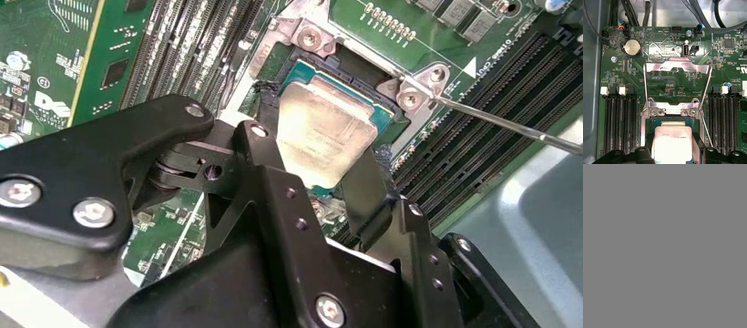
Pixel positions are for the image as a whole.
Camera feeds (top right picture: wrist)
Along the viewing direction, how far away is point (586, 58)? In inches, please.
Somewhere near 6 in.

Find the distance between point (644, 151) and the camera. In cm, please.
It's 10 cm away.

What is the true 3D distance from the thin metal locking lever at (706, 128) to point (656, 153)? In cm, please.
~6 cm

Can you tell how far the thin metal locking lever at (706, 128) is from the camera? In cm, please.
Somewhere near 16 cm.

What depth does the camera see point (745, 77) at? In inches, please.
Depth: 7 in.

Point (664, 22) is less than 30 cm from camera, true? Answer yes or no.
Yes.

